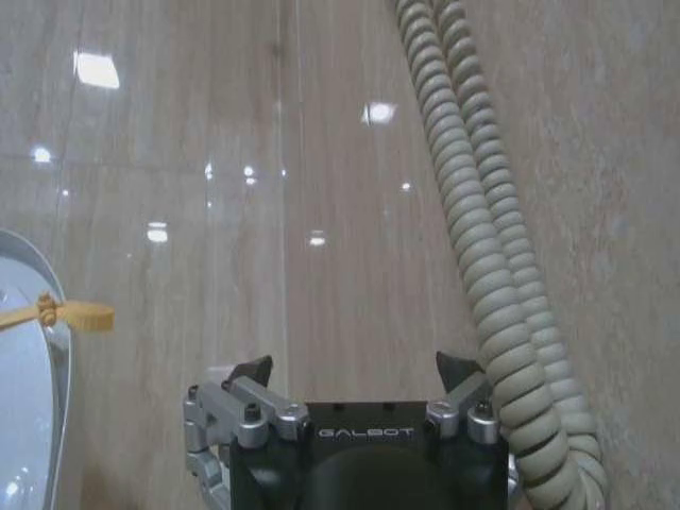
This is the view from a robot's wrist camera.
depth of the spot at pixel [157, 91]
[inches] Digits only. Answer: 32.6
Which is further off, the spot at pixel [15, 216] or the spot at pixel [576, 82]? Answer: spot at pixel [15, 216]
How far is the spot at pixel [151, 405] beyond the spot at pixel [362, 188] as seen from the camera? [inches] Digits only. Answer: 13.0
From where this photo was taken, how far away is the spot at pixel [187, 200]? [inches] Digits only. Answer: 31.2
